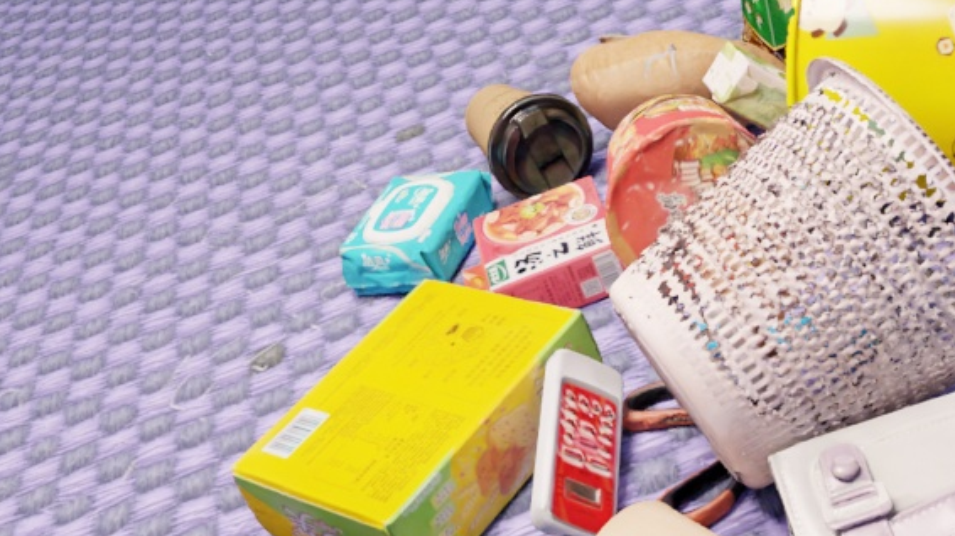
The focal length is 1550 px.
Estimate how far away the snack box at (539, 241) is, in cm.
120.3
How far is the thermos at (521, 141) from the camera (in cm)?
133.6
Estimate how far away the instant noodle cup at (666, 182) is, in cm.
115.6
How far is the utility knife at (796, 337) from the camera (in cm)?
105.1
